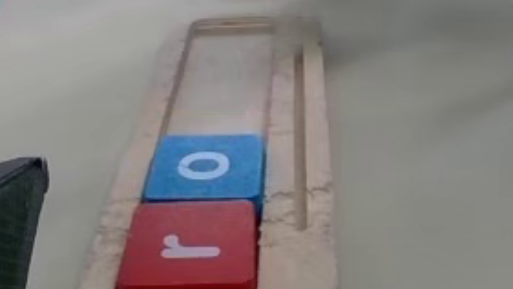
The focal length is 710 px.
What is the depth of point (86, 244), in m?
0.187
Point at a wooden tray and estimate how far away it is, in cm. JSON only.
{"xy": [240, 74], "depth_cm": 24.8}
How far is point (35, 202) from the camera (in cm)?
9.9
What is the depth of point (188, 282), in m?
0.154
